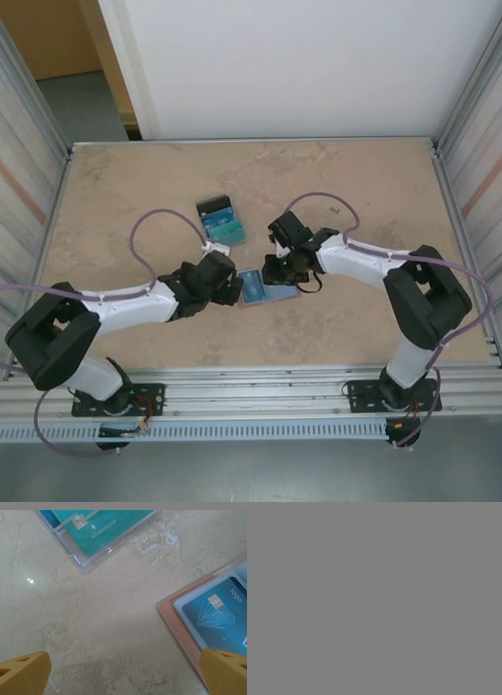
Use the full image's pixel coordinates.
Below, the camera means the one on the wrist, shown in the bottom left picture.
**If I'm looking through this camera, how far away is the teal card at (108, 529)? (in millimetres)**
roughly 139 mm

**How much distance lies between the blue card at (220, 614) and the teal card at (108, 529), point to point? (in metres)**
roughly 0.121 m

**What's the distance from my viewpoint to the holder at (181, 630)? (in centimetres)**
roughly 12.8 cm

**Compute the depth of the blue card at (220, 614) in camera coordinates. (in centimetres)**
roughly 11.9 cm

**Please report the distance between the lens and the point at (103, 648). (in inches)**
roughly 5.2 in

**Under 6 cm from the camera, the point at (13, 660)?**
no

